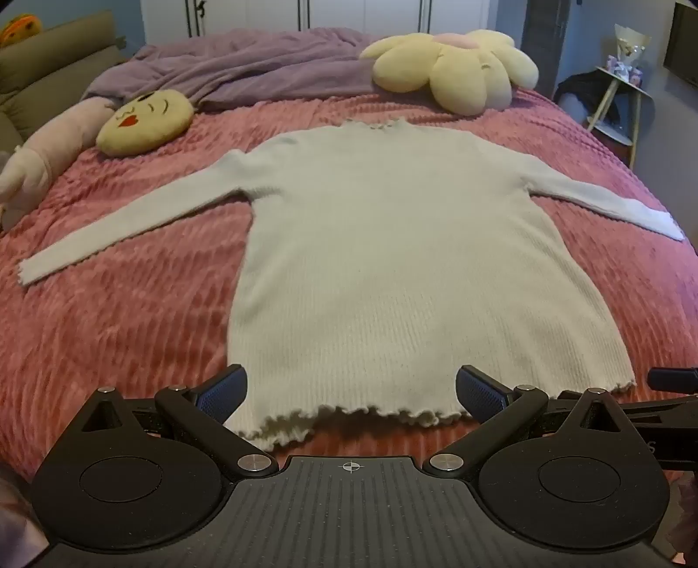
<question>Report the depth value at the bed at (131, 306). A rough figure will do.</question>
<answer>30 cm</answer>
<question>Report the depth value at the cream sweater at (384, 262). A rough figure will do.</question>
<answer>33 cm</answer>
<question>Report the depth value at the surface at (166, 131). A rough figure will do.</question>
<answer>58 cm</answer>
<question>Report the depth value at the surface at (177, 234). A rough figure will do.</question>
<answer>38 cm</answer>
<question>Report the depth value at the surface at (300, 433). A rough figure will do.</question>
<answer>22 cm</answer>
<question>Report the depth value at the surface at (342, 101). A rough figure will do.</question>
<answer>71 cm</answer>
